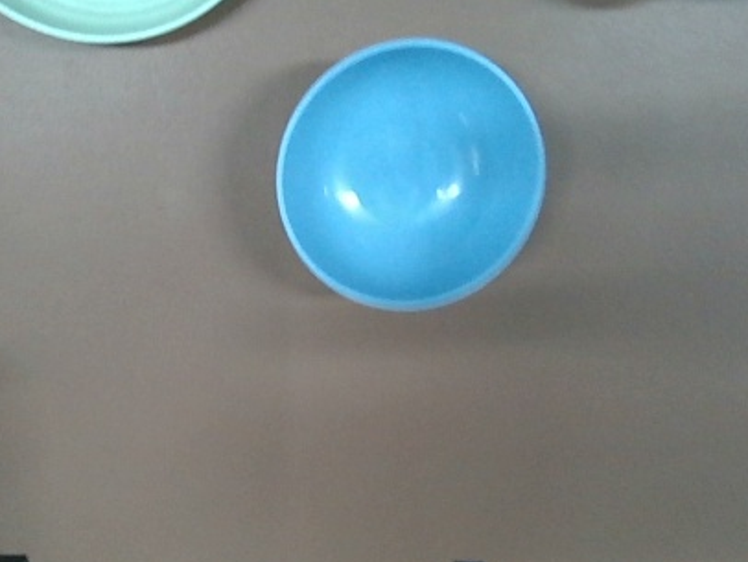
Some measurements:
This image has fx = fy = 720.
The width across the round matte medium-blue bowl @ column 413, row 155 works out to 13.6 cm.
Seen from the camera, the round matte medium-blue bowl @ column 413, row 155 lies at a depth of 39.9 cm.
